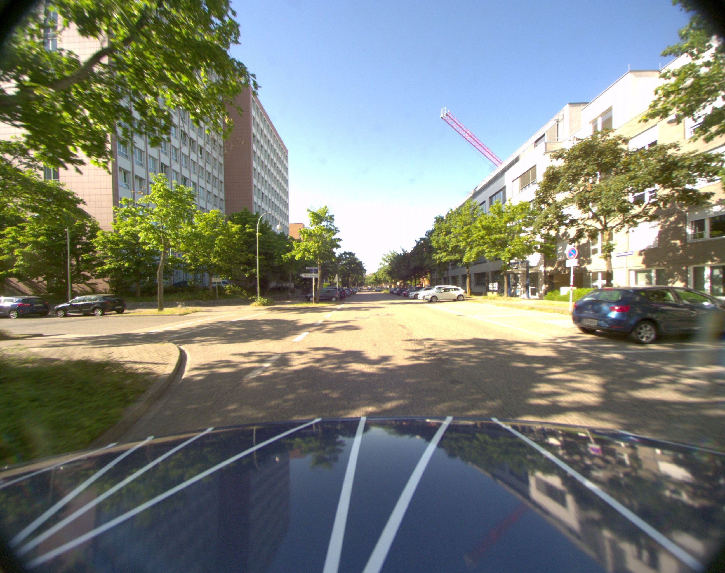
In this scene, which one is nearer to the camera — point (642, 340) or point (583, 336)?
point (642, 340)

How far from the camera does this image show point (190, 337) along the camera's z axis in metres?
9.51

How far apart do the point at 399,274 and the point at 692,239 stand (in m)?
46.3

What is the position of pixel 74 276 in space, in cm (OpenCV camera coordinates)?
(-2592, -119, 2284)

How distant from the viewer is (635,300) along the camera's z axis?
6416 mm

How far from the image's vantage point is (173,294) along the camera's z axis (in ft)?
80.0

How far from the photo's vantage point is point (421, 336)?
837 cm

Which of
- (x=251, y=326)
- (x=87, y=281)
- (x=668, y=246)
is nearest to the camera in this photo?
(x=251, y=326)

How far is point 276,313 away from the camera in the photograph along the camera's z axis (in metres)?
17.5

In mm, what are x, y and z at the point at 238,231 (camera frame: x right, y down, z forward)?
(-13605, -6213, 27571)

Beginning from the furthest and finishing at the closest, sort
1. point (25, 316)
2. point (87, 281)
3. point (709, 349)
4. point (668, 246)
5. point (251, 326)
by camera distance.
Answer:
1. point (87, 281)
2. point (25, 316)
3. point (668, 246)
4. point (251, 326)
5. point (709, 349)

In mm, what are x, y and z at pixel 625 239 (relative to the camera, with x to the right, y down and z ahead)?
(17901, -3382, 17396)

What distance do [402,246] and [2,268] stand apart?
184ft

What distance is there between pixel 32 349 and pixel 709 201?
2493cm

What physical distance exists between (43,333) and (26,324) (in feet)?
19.8

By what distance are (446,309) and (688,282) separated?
13.0 meters

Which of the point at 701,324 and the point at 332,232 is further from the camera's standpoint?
the point at 332,232

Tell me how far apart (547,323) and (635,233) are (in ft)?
42.1

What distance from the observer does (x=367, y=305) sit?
2310 centimetres

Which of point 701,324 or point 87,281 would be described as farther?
point 87,281

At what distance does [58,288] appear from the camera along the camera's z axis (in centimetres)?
2600

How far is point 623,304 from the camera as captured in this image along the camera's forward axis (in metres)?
6.41

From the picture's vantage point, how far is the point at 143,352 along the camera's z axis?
682cm
